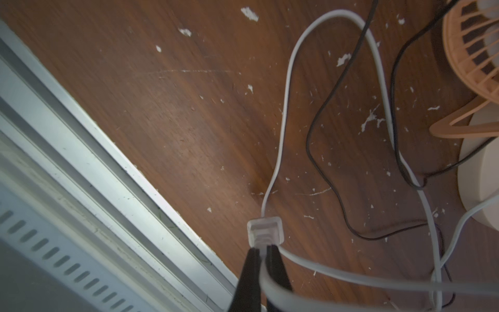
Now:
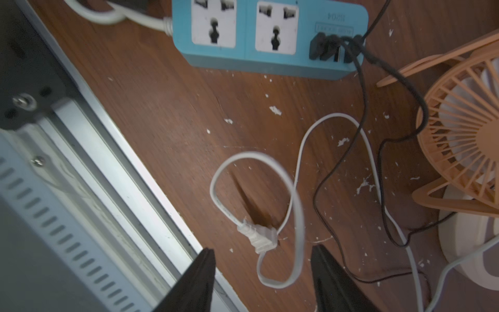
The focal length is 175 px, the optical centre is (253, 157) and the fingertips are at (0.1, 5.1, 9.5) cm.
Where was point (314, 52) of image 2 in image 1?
out of view
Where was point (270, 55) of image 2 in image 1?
out of view
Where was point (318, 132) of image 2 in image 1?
[310, 46]
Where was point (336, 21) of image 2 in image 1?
out of view
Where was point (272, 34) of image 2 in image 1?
out of view
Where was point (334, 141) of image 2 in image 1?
[331, 59]
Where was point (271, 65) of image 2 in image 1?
out of view
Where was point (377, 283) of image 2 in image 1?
[385, 239]
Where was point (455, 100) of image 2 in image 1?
out of view
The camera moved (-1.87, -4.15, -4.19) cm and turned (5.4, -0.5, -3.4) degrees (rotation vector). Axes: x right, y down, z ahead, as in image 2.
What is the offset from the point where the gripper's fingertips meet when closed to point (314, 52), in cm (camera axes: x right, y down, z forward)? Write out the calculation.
Match in image 1: out of view, so can't triangulate
Depth by eye: about 13.5 cm
Right of the camera: about 4.7 cm
Down from the camera: about -7.5 cm
Offset = (right, down, depth) - fingertips = (4.7, -7.5, 13.5) - (0.1, 5.1, 9.5) = (4.6, -12.6, 4.0) cm
Is that point where the fingertips would close? no
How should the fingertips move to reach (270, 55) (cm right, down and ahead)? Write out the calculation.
Match in image 1: out of view, so can't triangulate
Depth by eye: about 14.1 cm
Right of the camera: about 1.4 cm
Down from the camera: about -7.6 cm
Offset = (right, down, depth) - fingertips = (1.4, -7.6, 14.1) - (0.1, 5.1, 9.5) = (1.3, -12.7, 4.6) cm
Is that point where the fingertips would close? no
